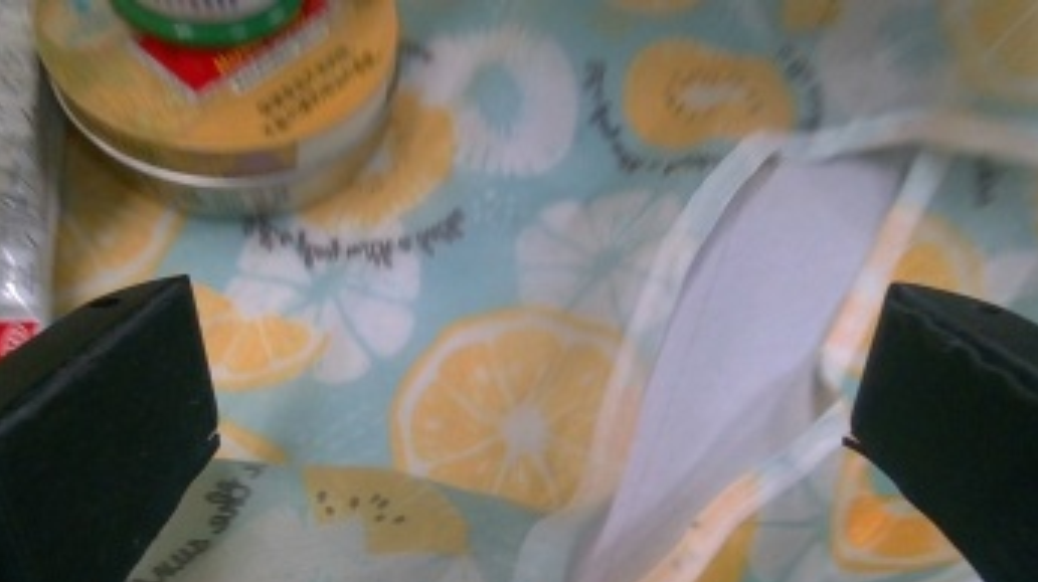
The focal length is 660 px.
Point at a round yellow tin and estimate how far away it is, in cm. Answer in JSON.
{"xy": [224, 91], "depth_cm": 12.5}
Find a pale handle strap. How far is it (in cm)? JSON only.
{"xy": [656, 321], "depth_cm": 14.3}
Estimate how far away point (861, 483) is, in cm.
14.3
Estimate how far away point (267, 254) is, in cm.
13.8
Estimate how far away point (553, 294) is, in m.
0.144
